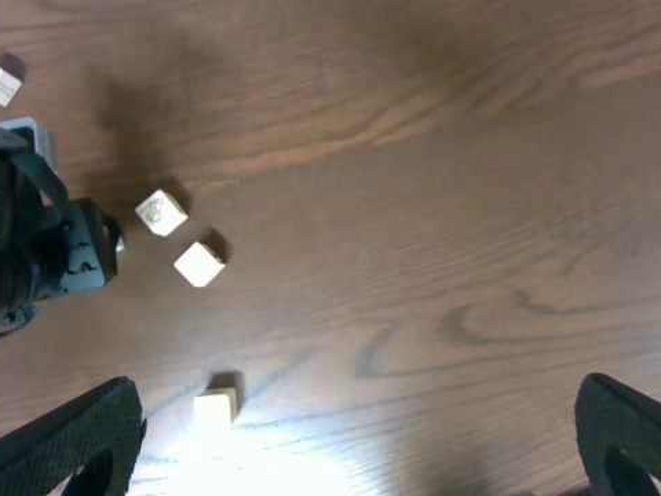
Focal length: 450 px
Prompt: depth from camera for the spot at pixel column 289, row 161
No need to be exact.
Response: The spot at pixel column 289, row 161 sits about 46 centimetres away.

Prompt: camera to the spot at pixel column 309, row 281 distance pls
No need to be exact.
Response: 44 centimetres from the camera.

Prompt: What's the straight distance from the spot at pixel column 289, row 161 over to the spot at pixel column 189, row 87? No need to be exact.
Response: Just about 13 centimetres.

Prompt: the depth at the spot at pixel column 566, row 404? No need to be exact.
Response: About 43 centimetres.

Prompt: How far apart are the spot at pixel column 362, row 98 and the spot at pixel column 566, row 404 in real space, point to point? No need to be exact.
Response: ~37 centimetres

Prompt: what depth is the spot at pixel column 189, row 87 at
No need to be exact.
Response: It's about 46 centimetres away.

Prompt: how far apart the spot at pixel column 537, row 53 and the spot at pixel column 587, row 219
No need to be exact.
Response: Around 18 centimetres, point to point.

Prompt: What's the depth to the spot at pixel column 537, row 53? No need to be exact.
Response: Roughly 46 centimetres.

